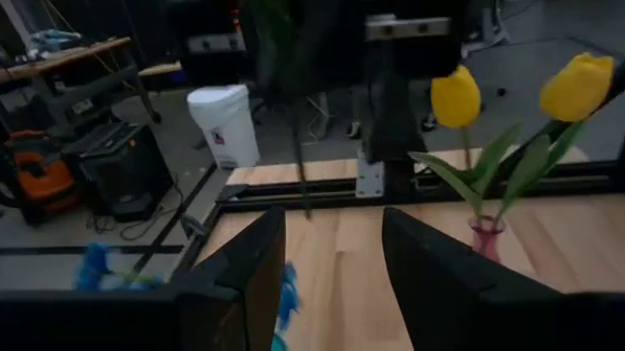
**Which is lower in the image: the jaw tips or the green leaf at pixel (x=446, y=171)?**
In the image, the jaw tips appear lower than the green leaf at pixel (x=446, y=171).

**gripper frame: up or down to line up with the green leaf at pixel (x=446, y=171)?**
Move the gripper down.

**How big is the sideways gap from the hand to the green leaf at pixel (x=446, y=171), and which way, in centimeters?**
11.4 centimeters right or so.

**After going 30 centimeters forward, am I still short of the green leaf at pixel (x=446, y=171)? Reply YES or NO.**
NO

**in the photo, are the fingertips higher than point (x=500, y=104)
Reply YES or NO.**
NO.

